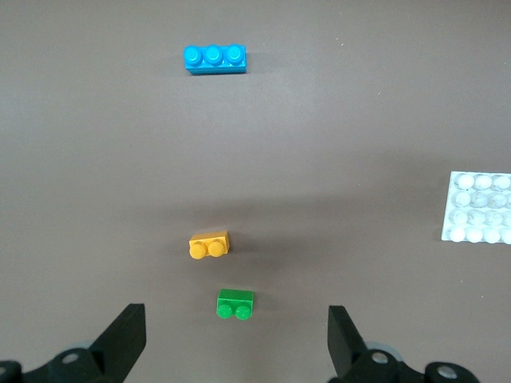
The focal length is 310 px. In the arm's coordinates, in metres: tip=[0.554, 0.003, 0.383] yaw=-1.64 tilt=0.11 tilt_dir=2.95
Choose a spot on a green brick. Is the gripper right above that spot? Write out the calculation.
Green brick: pixel (236, 302)
Spot straight below the gripper: (254, 186)
Offset right in the picture ≈ -0.035 m
Offset up in the picture ≈ -0.198 m
Picture right, in the arm's axes = (cos(yaw), sin(yaw)) = (cos(-1.64), sin(-1.64)) = (-0.069, -0.998)
Picture up, in the arm's axes = (-sin(yaw), cos(yaw)) = (0.998, -0.069)
Move = offset right × picture right + offset up × picture up = -0.035 × (-0.069, -0.998) + (-0.198) × (0.998, -0.069) = (-0.195, 0.049) m
Goal = tip + move = (0.554, 0.003) + (-0.195, 0.049) = (0.359, 0.052) m
Distance to move = √((-0.195)² + 0.049²) = 0.201 m
Lined up (within 0.02 m)? 0.201 ≥ 0.02, so no
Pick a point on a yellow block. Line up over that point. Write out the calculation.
Yellow block: pixel (208, 243)
Spot straight below the gripper: (254, 186)
Offset right in the picture ≈ -0.080 m
Offset up in the picture ≈ -0.091 m
Picture right, in the arm's axes = (cos(yaw), sin(yaw)) = (cos(-1.64), sin(-1.64)) = (-0.069, -0.998)
Picture up, in the arm's axes = (-sin(yaw), cos(yaw)) = (0.998, -0.069)
Move = offset right × picture right + offset up × picture up = -0.080 × (-0.069, -0.998) + (-0.091) × (0.998, -0.069) = (-0.085, 0.086) m
Goal = tip + move = (0.554, 0.003) + (-0.085, 0.086) = (0.469, 0.089) m
Distance to move = √((-0.085)² + 0.086²) = 0.121 m
Lined up to begin with (within 0.02 m)? 0.121 ≥ 0.02, so no
